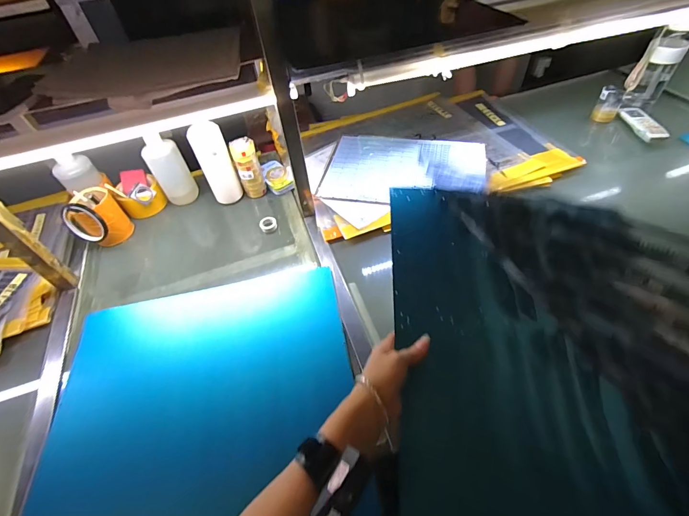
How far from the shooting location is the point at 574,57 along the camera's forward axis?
6.088 ft

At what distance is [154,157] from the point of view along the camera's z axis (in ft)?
2.458

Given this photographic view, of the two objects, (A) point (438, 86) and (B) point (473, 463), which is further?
(A) point (438, 86)

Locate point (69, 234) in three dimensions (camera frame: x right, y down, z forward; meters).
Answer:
(-0.600, -0.051, 0.766)

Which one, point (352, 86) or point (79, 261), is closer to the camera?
point (352, 86)

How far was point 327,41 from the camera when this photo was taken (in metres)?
1.945

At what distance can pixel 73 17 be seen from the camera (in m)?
1.173

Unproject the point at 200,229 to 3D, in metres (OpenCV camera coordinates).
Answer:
(-0.336, -0.067, 0.819)

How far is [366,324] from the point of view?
0.598 metres

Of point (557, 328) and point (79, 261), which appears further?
point (79, 261)

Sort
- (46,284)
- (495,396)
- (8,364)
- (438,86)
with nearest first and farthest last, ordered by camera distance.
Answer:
(495,396)
(8,364)
(46,284)
(438,86)

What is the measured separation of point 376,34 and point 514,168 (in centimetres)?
154.1

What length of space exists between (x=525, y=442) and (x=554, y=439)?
3.4cm

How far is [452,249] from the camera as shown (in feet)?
1.744

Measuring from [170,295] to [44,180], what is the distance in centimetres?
42.5

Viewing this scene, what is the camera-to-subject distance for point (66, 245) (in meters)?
0.755

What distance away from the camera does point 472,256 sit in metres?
0.525

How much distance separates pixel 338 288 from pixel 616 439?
0.432m

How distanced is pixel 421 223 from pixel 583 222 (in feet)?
0.808

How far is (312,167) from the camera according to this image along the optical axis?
875mm

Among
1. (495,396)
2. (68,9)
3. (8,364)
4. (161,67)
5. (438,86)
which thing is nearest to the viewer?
(495,396)

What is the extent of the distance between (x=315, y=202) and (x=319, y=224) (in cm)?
6.6

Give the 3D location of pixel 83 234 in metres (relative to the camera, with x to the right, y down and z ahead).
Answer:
(-0.537, -0.049, 0.721)
